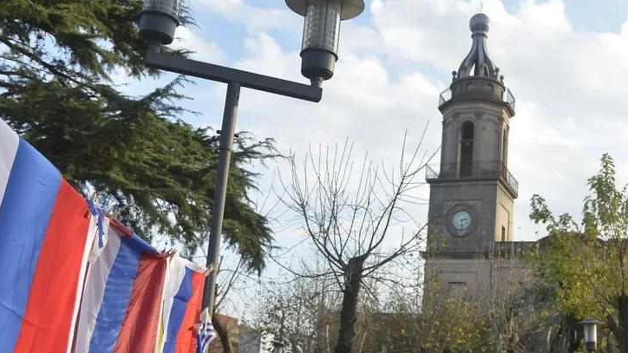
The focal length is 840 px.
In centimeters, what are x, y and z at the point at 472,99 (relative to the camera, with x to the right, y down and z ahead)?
(936, -456, 4894)

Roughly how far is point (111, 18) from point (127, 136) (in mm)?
2413

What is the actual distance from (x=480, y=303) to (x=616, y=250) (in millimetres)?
16841

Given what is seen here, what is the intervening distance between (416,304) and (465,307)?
274 cm

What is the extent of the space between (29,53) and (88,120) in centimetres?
158

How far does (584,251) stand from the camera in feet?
55.6

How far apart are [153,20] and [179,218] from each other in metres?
6.49

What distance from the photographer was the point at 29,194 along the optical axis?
3774mm

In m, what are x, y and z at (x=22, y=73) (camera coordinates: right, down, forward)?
(-3.86, -1.37, 11.39)

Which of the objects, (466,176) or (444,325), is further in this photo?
(466,176)

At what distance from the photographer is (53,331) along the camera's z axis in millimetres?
4120

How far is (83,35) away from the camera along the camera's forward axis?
1141 cm

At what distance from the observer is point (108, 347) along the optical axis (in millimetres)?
5386

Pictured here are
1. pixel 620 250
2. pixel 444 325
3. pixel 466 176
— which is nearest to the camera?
pixel 620 250

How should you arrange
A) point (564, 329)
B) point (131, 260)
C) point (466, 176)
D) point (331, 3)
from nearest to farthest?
point (131, 260) → point (331, 3) → point (564, 329) → point (466, 176)

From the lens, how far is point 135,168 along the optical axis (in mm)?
11857

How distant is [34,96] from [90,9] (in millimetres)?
1859

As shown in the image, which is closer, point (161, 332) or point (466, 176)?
point (161, 332)

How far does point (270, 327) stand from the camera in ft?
115

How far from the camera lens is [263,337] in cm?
3662

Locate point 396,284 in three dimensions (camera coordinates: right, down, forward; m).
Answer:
(1.46, 1.89, 14.68)

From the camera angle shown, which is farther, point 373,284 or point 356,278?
point 373,284

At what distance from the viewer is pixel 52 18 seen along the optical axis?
10895 millimetres
